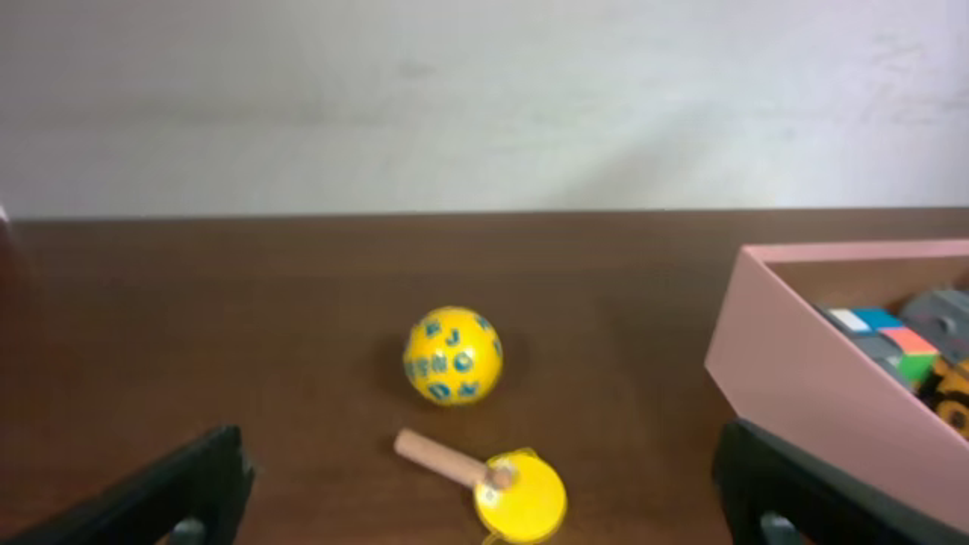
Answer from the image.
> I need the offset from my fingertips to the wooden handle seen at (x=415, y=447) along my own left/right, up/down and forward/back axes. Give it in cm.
left by 4.0 cm, down by 14.6 cm and forward by 14.3 cm
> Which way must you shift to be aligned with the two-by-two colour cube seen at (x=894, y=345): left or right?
right
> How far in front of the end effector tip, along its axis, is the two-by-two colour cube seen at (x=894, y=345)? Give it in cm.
around 19.0 cm
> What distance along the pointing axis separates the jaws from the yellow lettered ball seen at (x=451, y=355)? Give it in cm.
around 17.9 cm
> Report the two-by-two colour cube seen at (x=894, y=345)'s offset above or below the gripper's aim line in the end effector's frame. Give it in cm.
down by 10.7 cm
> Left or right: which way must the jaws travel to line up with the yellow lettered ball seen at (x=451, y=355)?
left
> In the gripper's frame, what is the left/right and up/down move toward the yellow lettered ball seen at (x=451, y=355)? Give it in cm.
left by 2.0 cm and down by 10.6 cm
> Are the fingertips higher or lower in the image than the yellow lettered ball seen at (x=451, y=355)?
lower
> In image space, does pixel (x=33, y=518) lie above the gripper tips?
no
